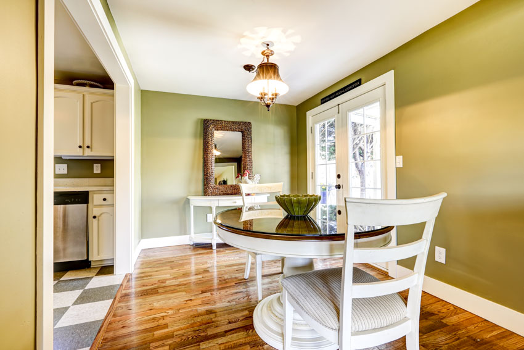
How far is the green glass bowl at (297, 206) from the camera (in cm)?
149.2
